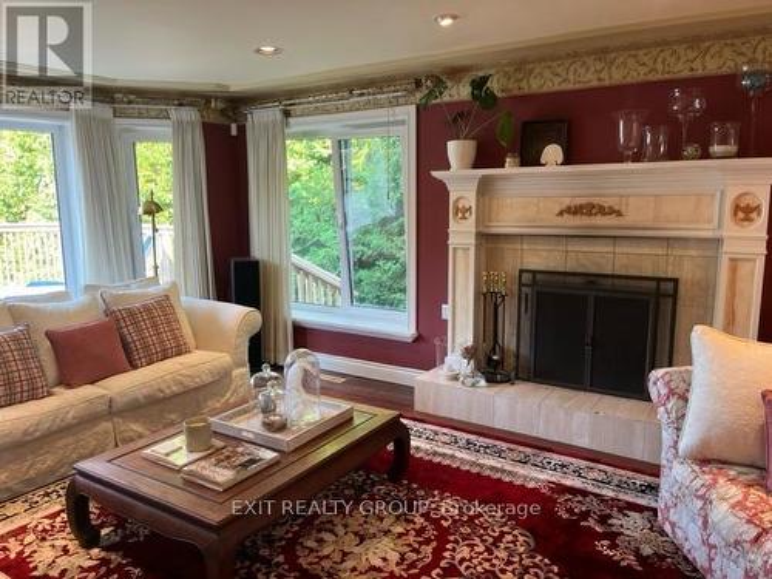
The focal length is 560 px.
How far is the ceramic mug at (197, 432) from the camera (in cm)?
226.2
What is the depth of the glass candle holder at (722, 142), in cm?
303.3
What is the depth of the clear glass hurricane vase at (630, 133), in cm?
325.8
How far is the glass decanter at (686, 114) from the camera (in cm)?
313.1
